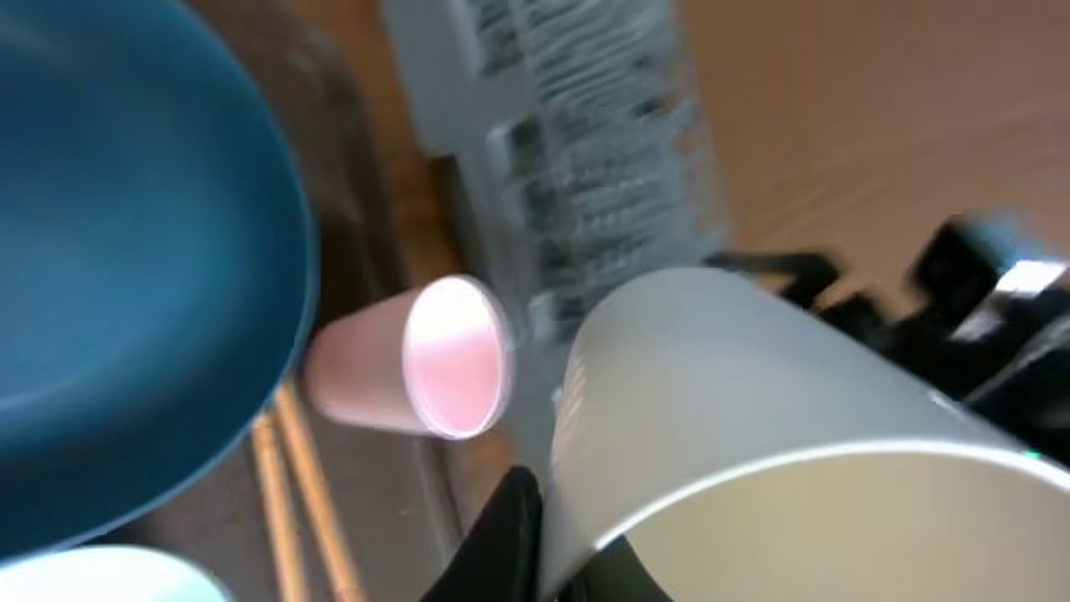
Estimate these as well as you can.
Q1. How long is the cup at (410, 360) please in centimeters?
A1. 10.6 cm, roughly.

Q2. Quick one: is the cup at (410, 360) under 16 cm wide?
A2. yep

Q3. Checking: how far is the cup at (410, 360) from my camera right now in centimeters?
A3. About 23.4 cm from the camera.

